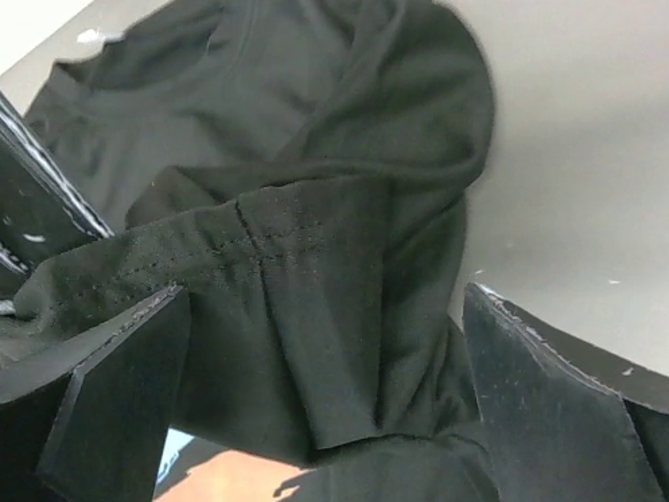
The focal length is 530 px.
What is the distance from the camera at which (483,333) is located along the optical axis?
13.1 cm

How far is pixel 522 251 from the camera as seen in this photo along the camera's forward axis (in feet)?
0.62

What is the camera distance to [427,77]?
0.20m

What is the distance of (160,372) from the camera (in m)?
0.13

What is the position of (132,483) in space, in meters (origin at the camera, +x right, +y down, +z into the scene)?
(-0.042, 0.048, 0.109)

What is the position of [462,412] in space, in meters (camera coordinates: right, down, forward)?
(0.046, 0.058, 0.192)

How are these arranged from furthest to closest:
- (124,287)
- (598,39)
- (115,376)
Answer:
(598,39), (124,287), (115,376)

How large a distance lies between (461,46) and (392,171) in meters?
0.06

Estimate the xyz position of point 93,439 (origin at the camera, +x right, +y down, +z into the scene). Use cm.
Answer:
(-4.2, 3.3, 9.1)

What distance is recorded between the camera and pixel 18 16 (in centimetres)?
38.7

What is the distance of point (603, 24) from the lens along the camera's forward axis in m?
0.17

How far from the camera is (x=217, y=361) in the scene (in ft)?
0.48

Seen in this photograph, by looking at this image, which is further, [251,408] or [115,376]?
[251,408]

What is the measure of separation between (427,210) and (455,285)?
0.03m

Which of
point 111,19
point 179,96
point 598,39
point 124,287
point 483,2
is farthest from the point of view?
point 111,19

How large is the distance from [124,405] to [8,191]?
6.3 centimetres

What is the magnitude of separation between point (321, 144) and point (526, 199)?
0.254ft

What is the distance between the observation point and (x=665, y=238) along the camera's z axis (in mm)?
164

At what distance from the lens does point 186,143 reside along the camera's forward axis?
0.29 metres

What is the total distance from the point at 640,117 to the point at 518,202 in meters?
0.05

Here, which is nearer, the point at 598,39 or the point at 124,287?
the point at 124,287

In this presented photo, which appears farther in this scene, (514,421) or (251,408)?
(251,408)
